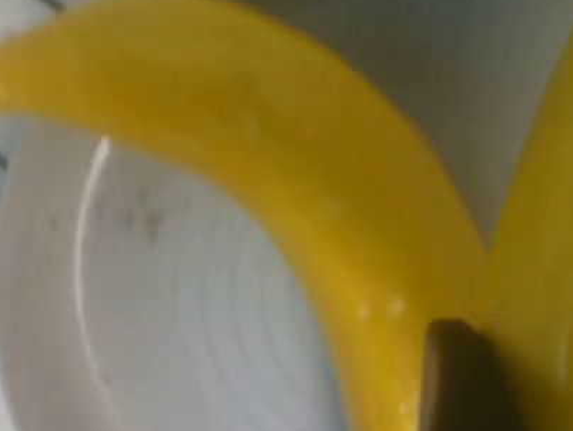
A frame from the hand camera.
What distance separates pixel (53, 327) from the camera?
Maybe 200 millimetres.

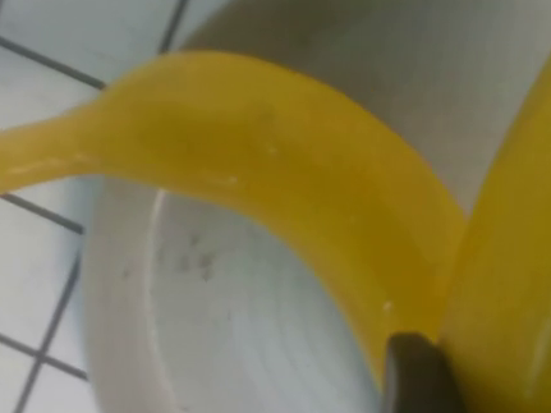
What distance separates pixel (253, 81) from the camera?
Maybe 175 millimetres.

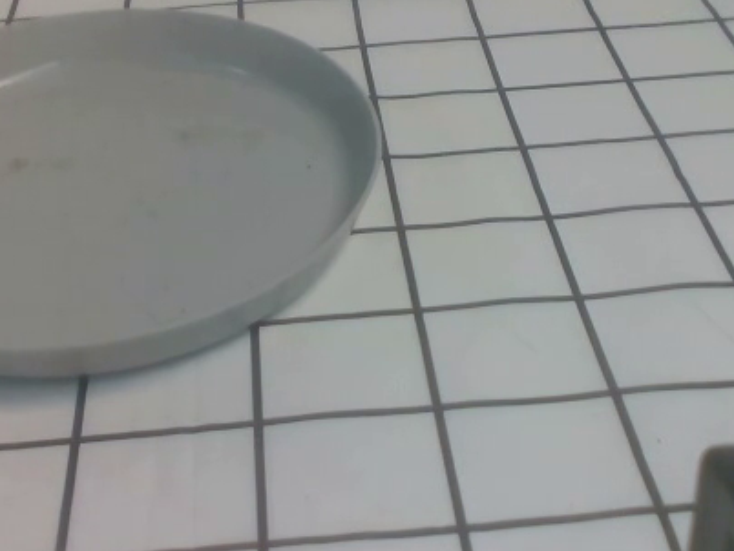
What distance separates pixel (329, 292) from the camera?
Maybe 339 millimetres.

